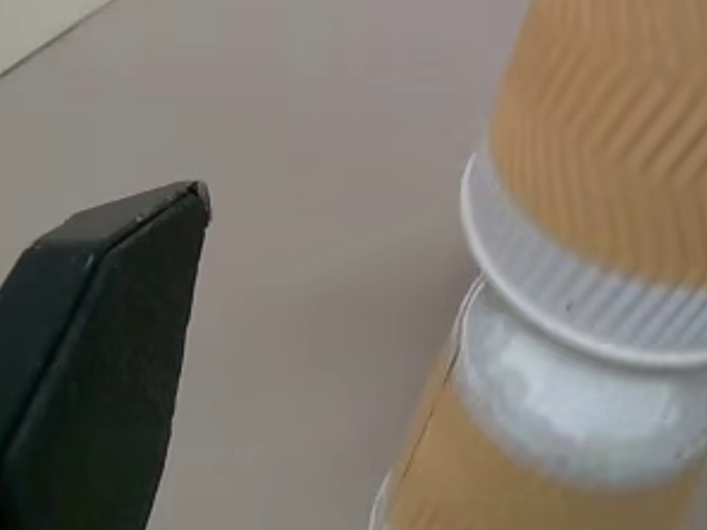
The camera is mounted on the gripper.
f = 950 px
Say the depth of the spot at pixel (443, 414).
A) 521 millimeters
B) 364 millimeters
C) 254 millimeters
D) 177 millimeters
D) 177 millimeters
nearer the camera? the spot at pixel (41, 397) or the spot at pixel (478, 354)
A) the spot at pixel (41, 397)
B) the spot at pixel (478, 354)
A) the spot at pixel (41, 397)
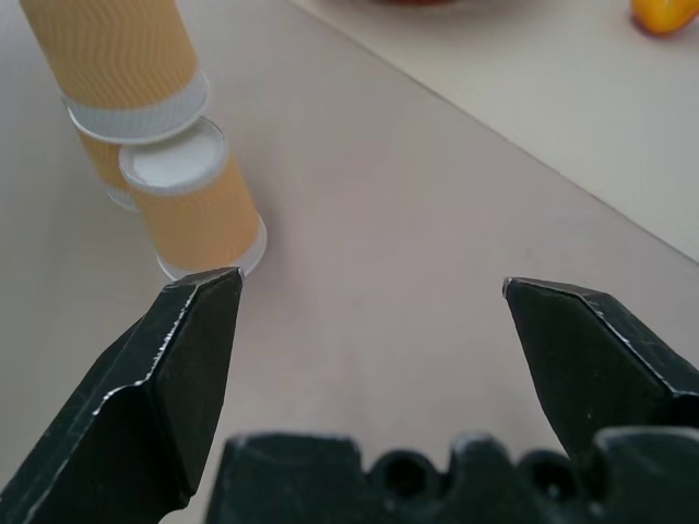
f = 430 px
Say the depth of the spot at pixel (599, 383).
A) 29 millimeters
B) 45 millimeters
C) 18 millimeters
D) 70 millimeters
D) 70 millimeters
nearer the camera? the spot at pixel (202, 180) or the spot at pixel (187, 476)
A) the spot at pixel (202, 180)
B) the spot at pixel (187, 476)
B) the spot at pixel (187, 476)
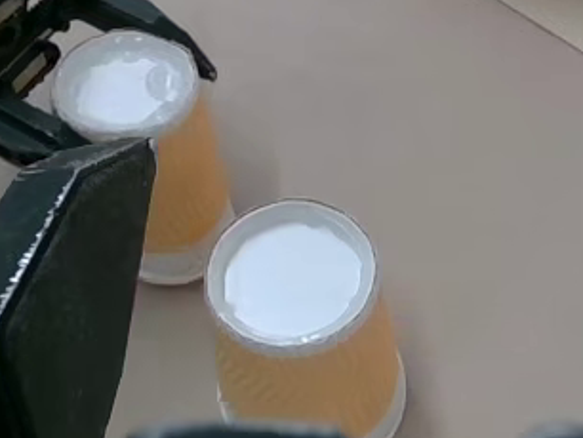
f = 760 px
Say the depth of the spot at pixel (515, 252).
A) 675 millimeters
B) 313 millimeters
B) 313 millimeters
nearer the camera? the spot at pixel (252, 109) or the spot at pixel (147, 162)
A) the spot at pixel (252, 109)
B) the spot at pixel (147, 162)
B) the spot at pixel (147, 162)
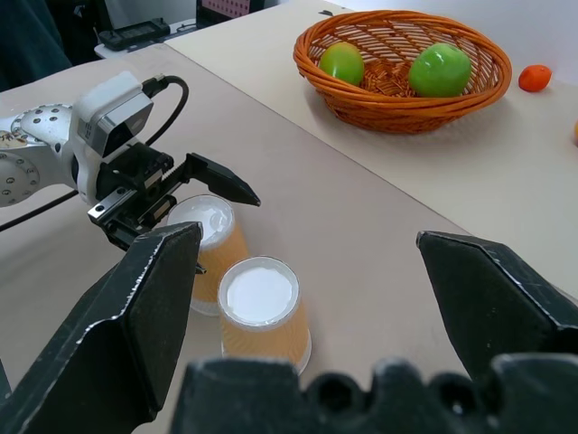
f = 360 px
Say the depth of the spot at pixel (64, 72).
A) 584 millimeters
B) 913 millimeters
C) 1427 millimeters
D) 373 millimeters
A) 584 millimeters
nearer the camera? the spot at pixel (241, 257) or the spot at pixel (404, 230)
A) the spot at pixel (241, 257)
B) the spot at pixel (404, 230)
A) the spot at pixel (241, 257)
